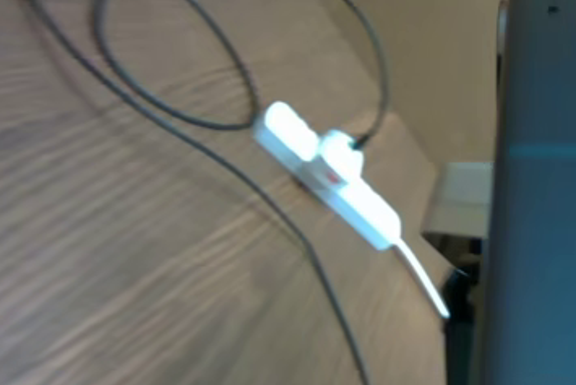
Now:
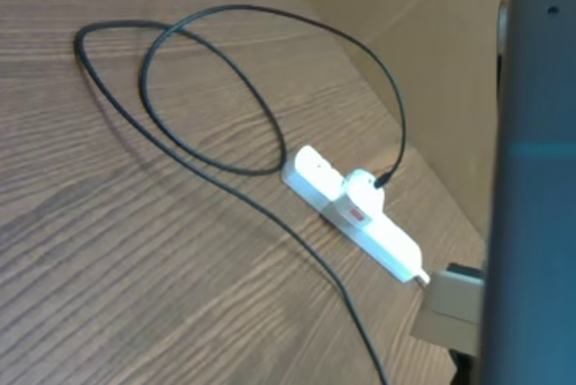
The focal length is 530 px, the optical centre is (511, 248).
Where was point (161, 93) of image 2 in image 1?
[118, 34]
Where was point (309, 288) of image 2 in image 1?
[278, 253]
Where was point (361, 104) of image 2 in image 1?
[340, 64]
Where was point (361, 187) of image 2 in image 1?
[337, 149]
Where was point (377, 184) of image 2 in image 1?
[355, 146]
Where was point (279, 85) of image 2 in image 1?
[252, 37]
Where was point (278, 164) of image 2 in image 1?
[248, 120]
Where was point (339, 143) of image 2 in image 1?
[315, 102]
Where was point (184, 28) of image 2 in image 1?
out of view
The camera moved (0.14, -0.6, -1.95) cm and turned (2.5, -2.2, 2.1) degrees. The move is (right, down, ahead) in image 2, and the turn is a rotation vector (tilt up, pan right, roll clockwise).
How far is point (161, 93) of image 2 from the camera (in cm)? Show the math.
In image 1: (118, 34)
Lens distortion: too large to triangulate
Depth ≈ 48.2 cm
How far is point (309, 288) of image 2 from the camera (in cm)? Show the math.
In image 1: (278, 253)
Lens distortion: small
With the camera's turn undone = (278, 253) rotated by (-2.5, 2.2, -2.1) degrees = (302, 284)
Shift in x = 302 - 309 = -7 px, too small to triangulate
Depth ≈ 52.2 cm
